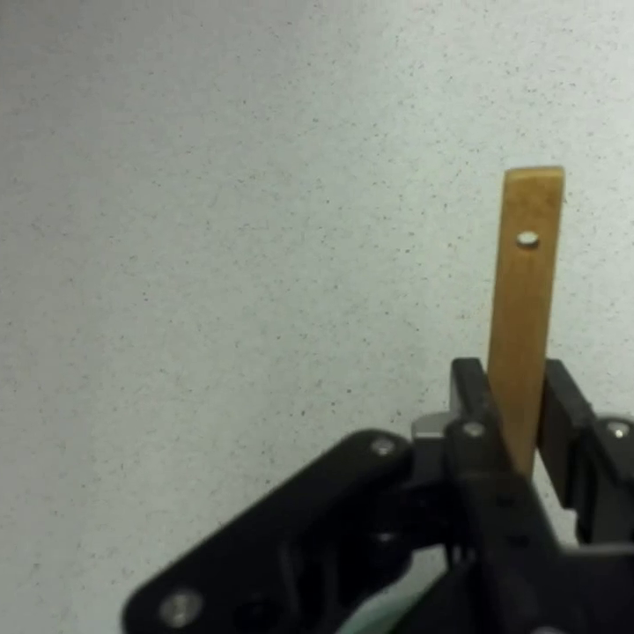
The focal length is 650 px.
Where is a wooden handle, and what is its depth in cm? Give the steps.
Pixel: (529, 208)
Edge pixels: (492, 317), (549, 322)
Size in the image = sqrt((549 - 492)^2 + (322 - 317)^2) = 57 px
Actual size ≈ 1.3 cm
Distance = focal length * actual size / size in the image = 650 * 1.3 / 57 = 14.8 cm
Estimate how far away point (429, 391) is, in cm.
33.8
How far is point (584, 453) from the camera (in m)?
0.127
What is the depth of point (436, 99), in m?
0.374
